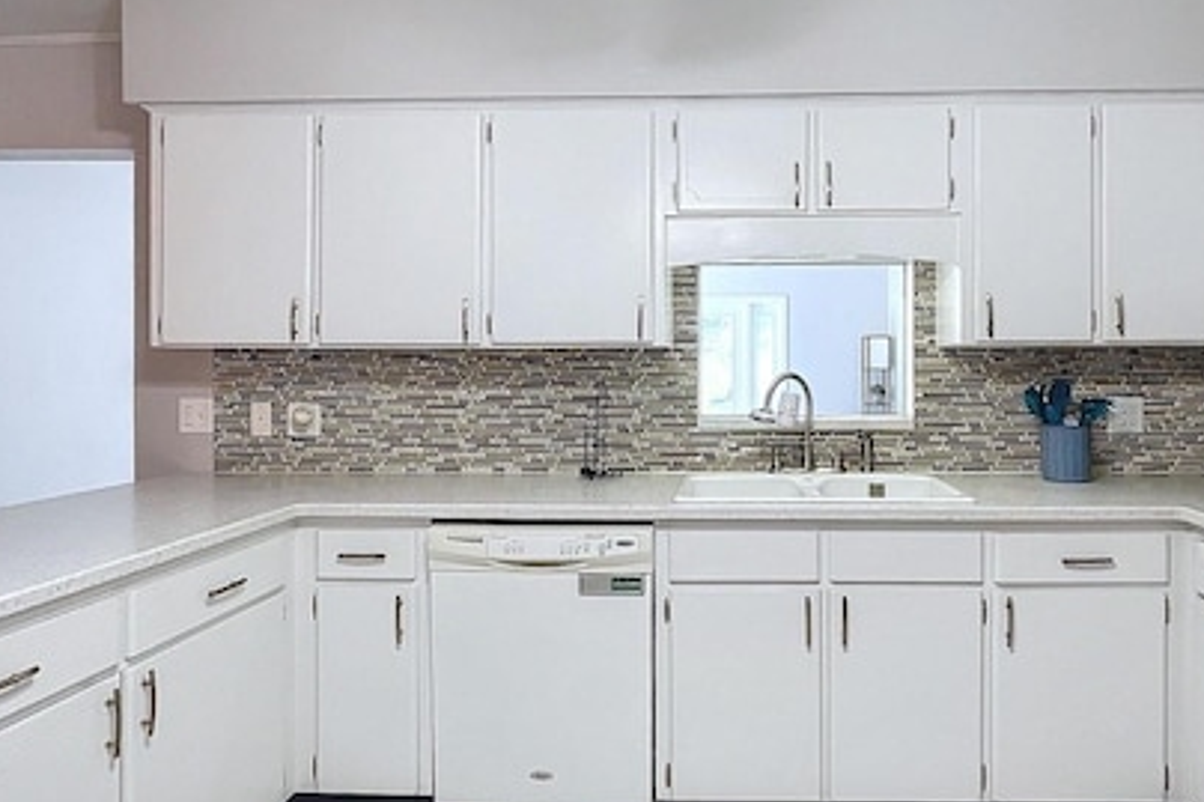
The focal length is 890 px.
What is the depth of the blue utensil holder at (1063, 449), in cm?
275.6
